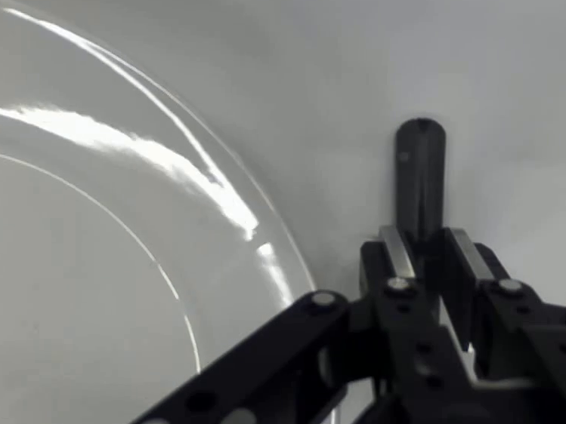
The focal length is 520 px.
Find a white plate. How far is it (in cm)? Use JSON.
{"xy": [35, 290], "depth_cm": 18.1}
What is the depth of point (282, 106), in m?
0.165
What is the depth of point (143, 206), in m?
0.171
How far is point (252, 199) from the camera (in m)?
0.166
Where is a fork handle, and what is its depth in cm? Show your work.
Position in the image: (421, 173)
Endpoints: (417, 243), (420, 118)
Size in pixels = √((420 - 417)² + (243 - 118)²) = 125 px
Actual size ≈ 4.0 cm
Depth = focal length × actual size / size in pixels = 520 × 4.0 / 125 = 16.6 cm
